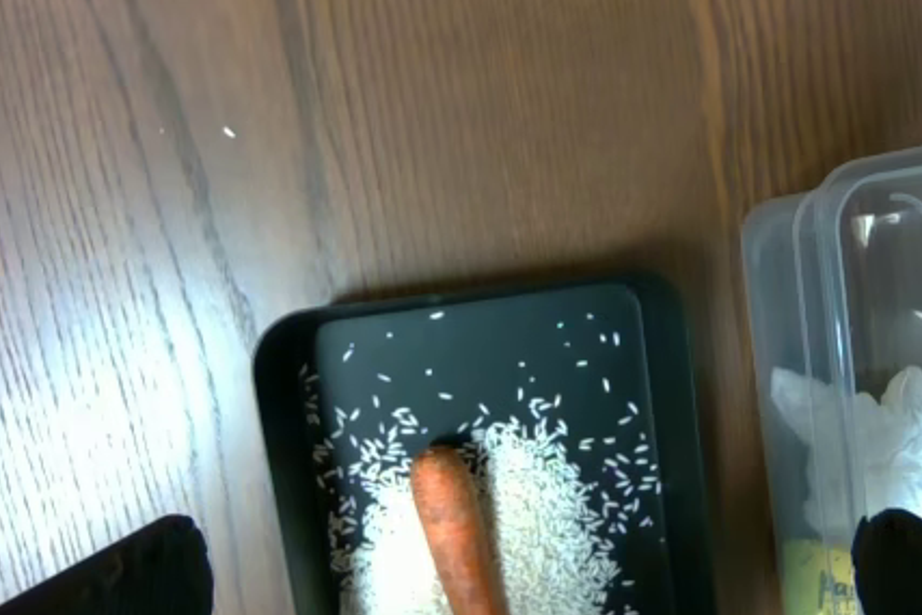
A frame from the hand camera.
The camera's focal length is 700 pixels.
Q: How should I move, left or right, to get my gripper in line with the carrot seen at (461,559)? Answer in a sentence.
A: Measured against the claw, the carrot seen at (461,559) lies left.
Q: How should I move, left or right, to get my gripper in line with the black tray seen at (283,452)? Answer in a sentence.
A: Measured against the claw, the black tray seen at (283,452) lies left.
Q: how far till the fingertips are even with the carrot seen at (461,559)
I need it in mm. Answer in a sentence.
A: In the gripper's forward direction, the gap from the tips to the carrot seen at (461,559) measures 166 mm.
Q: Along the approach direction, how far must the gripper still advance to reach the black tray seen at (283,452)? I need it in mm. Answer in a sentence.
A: Along where the gripper points, the separation between its tips and the black tray seen at (283,452) is 187 mm.
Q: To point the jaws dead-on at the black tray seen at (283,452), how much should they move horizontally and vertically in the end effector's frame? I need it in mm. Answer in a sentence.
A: The alignment correction needed for the black tray seen at (283,452) in gripper coordinates is 111 mm to the left and 130 mm down.
